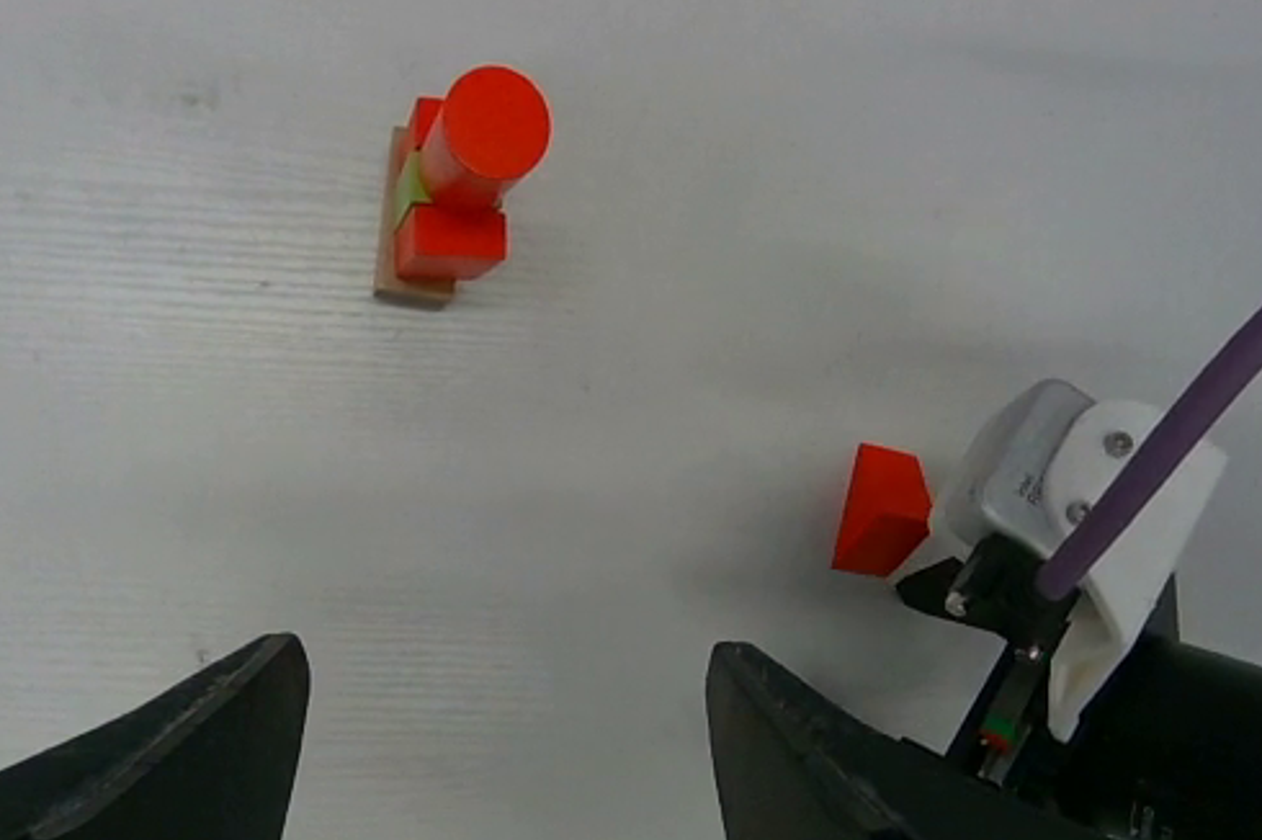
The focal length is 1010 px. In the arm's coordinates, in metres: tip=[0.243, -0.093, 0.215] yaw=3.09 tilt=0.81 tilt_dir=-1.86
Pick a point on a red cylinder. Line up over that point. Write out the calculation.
Red cylinder: at (488, 140)
Spot straight below the gripper: (387, 533)
Error right in the picture ≈ 0.012 m
Error up in the picture ≈ 0.097 m
Picture right, in the arm's axes = (cos(yaw), sin(yaw)) = (cos(3.09), sin(3.09)) = (-0.999, 0.052)
Picture up, in the arm's axes = (-sin(yaw), cos(yaw)) = (-0.052, -0.999)
Move = error right × picture right + error up × picture up = 0.012 × (-0.999, 0.052) + 0.097 × (-0.052, -0.999) = (-0.017, -0.096) m
Target = tip + move = (0.243, -0.093) + (-0.017, -0.096) = (0.226, -0.189) m
Length of the move = √((-0.017)² + (-0.096)²) = 0.097 m
Lined up before moving (within 0.02 m)? 0.097 ≥ 0.02, so no
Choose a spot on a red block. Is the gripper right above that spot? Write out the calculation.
Red block: at (882, 529)
Spot straight below the gripper: (387, 533)
Error right in the picture ≈ 0.176 m
Error up in the picture ≈ 0.001 m
Picture right, in the arm's axes = (cos(yaw), sin(yaw)) = (cos(3.09), sin(3.09)) = (-0.999, 0.052)
Picture up, in the arm's axes = (-sin(yaw), cos(yaw)) = (-0.052, -0.999)
Move = error right × picture right + error up × picture up = 0.176 × (-0.999, 0.052) + 0.001 × (-0.052, -0.999) = (-0.176, 0.008) m
Target = tip + move = (0.243, -0.093) + (-0.176, 0.008) = (0.067, -0.085) m
Length of the move = √((-0.176)² + 0.008²) = 0.176 m
Lined up (within 0.02 m)? 0.176 ≥ 0.02, so no
